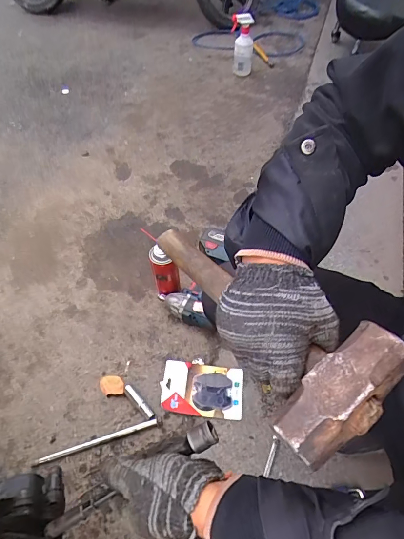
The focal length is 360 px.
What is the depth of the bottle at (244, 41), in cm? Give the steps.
Endpoints: (243, 13), (243, 76)
Real size ≈ 25.4 cm
Apparent size = 76 - 13 = 63 px
Distance = focal length · real size / apparent size = 360 · 25.4 / 63 = 145.1 cm
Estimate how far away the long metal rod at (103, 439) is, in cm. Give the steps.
Endpoints: (32, 464), (157, 421)
Real size ≈ 25.6 cm
Apparent size = √((157 - 32)² + (464 - 421)²) = 132 px
Distance = focal length · real size / apparent size = 360 · 25.6 / 132 = 69.8 cm
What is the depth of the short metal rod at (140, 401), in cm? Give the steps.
Endpoints: (125, 386), (154, 418)
Real size ≈ 8.7 cm
Apparent size = √((154 - 125)² + (418 - 386)²) = 43 px
Distance = focal length · real size / apparent size = 360 · 8.7 / 43 = 72.8 cm
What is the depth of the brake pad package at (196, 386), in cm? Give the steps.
Endpoints: (159, 383), (242, 394)
Real size ≈ 17.4 cm
Apparent size = √((242 - 159)² + (394 - 383)²) = 84 px
Distance = focal length · real size / apparent size = 360 · 17.4 / 84 = 74.6 cm
